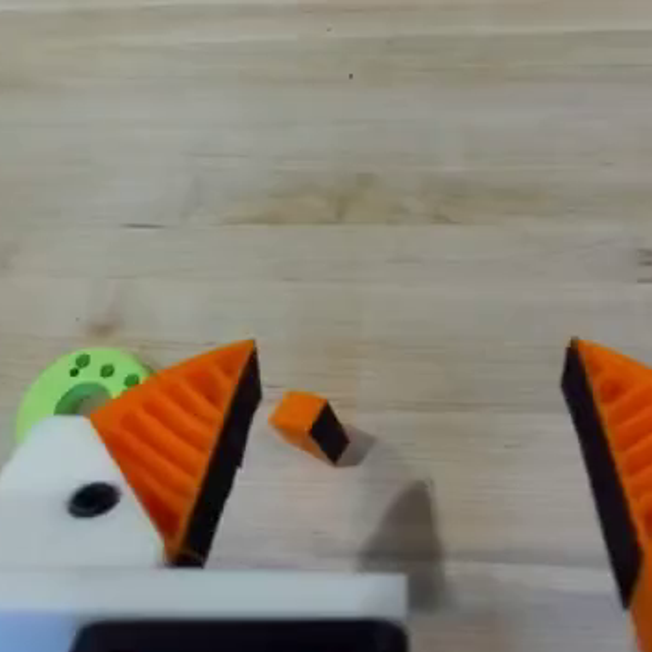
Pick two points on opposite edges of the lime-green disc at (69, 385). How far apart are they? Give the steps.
Real size ~ 8.1 cm
Opposite edges: (17, 410), (134, 356)
Size in pixels = sqrt((134 - 17)**2 + (410 - 356)**2) = 129 px
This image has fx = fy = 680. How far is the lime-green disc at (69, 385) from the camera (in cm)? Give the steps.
Distance from the camera = focal length * real size / size in pixels = 680 * 8.1 / 129 = 42.7 cm
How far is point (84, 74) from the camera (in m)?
0.574
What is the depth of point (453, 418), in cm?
42.5
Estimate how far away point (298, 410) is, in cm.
34.5
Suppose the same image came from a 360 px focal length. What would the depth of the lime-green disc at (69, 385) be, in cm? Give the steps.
Distance from the camera = focal length * real size / size in pixels = 360 * 8.1 / 129 = 22.6 cm
